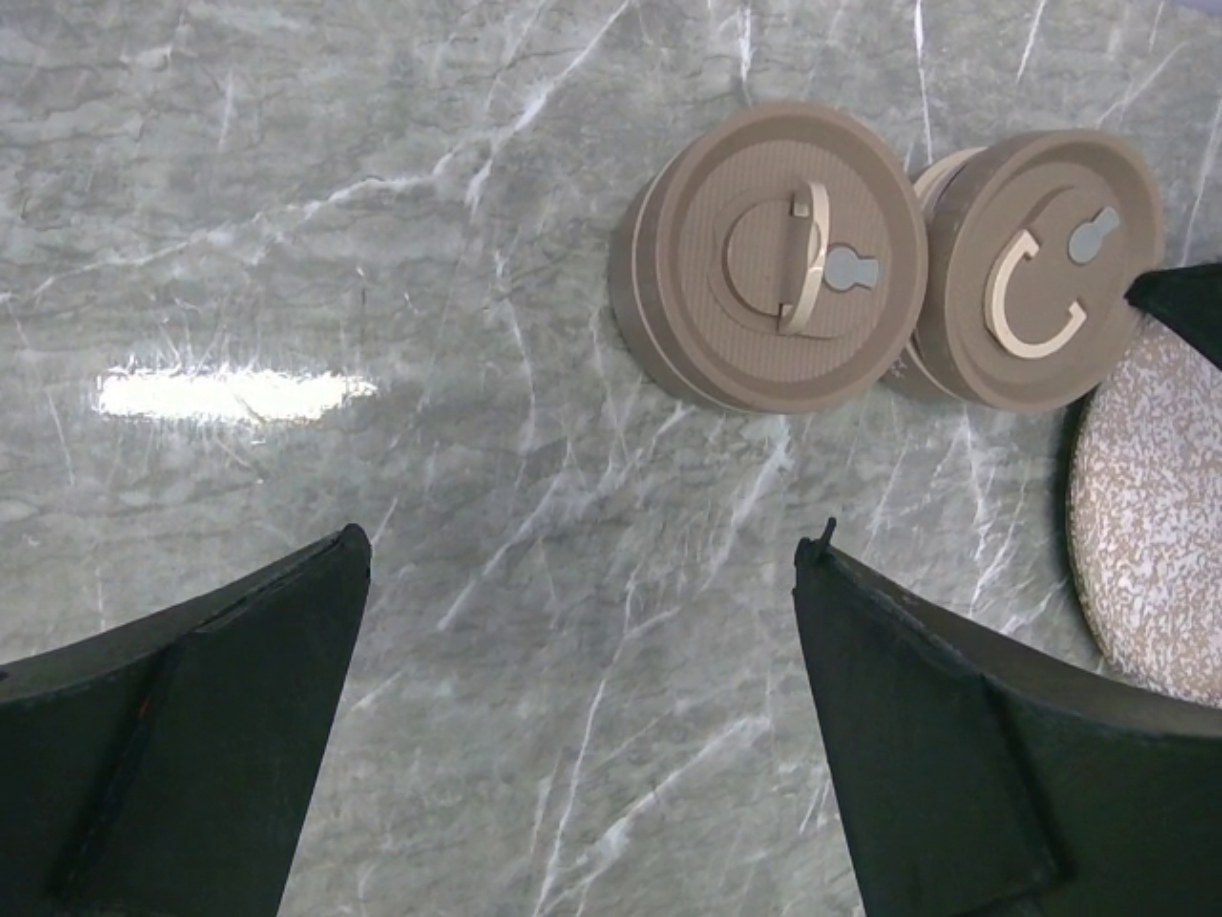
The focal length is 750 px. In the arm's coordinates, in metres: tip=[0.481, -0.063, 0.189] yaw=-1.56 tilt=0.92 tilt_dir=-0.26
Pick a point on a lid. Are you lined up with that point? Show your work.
Lid: pixel (770, 256)
Spot straight below the gripper: (458, 503)
Error right in the image ≈ 0.104 m
Error up in the image ≈ 0.095 m
Image right, in the arm's axes = (cos(yaw), sin(yaw)) = (cos(-1.56), sin(-1.56)) = (0.011, -1.000)
Image up, in the arm's axes = (-sin(yaw), cos(yaw)) = (1.000, 0.011)
Move = error right × image right + error up × image up = 0.104 × (0.011, -1.000) + 0.095 × (1.000, 0.011) = (0.096, -0.103) m
New position = tip + move = (0.481, -0.063) + (0.096, -0.103) = (0.577, -0.166) m
Length of the move = √(0.096² + (-0.103)²) = 0.141 m
Lined up (within 0.02 m)? 0.141 ≥ 0.02, so no
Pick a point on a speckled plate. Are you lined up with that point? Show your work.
Speckled plate: pixel (1148, 453)
Spot straight below the gripper: (458, 503)
Error right in the image ≈ 0.387 m
Error up in the image ≈ 0.025 m
Image right, in the arm's axes = (cos(yaw), sin(yaw)) = (cos(-1.56), sin(-1.56)) = (0.011, -1.000)
Image up, in the arm's axes = (-sin(yaw), cos(yaw)) = (1.000, 0.011)
Move = error right × image right + error up × image up = 0.387 × (0.011, -1.000) + 0.025 × (1.000, 0.011) = (0.029, -0.387) m
New position = tip + move = (0.481, -0.063) + (0.029, -0.387) = (0.510, -0.450) m
Length of the move = √(0.029² + (-0.387)²) = 0.388 m
Lined up (within 0.02 m)? 0.388 ≥ 0.02, so no
